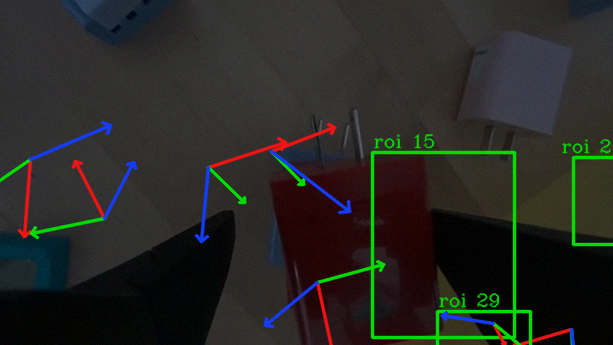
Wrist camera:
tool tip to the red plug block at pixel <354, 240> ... 2.1 cm
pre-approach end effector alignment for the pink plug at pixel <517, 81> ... right 9.0 cm, up 4.4 cm
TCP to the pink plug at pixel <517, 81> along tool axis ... 5.7 cm
